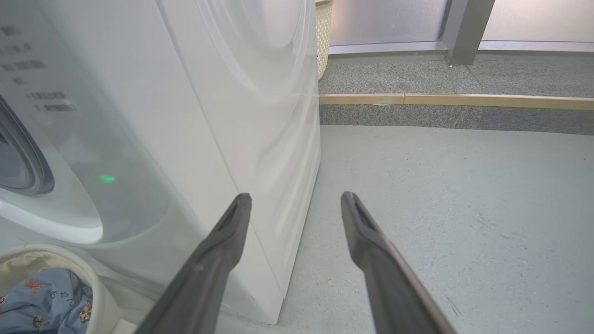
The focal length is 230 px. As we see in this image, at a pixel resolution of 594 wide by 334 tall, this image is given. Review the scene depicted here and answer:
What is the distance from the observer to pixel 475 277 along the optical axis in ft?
1.248

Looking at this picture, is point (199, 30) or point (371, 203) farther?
point (371, 203)

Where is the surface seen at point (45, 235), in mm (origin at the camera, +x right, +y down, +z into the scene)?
(-336, 93, 296)

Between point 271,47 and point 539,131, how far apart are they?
800 mm

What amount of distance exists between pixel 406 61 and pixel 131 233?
0.882m

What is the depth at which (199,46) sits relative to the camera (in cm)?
12.8

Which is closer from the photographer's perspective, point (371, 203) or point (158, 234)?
point (158, 234)

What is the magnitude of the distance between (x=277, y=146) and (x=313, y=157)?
0.252 meters

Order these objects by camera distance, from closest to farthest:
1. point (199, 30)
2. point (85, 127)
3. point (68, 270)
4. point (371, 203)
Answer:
point (85, 127), point (199, 30), point (68, 270), point (371, 203)

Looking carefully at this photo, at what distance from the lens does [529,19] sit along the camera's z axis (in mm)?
676

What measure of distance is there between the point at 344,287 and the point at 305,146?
26.0cm

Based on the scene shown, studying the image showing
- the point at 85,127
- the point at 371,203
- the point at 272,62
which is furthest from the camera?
the point at 371,203

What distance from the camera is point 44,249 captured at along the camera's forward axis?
0.301m

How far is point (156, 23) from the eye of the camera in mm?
99

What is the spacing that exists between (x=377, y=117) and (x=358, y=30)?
36.1cm

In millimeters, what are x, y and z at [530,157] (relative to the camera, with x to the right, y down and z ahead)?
(596, -25, 546)

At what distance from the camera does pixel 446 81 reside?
0.650m

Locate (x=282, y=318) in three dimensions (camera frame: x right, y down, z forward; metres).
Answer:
(-0.018, 0.250, 0.374)

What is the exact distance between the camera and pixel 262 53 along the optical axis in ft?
0.685

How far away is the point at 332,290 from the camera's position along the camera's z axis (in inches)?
15.59

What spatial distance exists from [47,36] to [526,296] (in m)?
0.593

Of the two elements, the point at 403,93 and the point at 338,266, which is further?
the point at 403,93

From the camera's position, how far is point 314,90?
450mm
